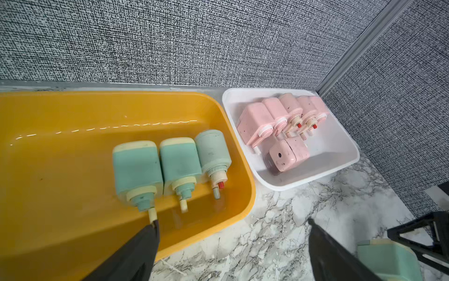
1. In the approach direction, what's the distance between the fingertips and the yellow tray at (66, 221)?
About 8.1cm.
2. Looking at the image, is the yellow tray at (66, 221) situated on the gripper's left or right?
Left, that's it.
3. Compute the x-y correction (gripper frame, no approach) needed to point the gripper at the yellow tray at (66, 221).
It's 22.1cm to the left and 9.6cm down.
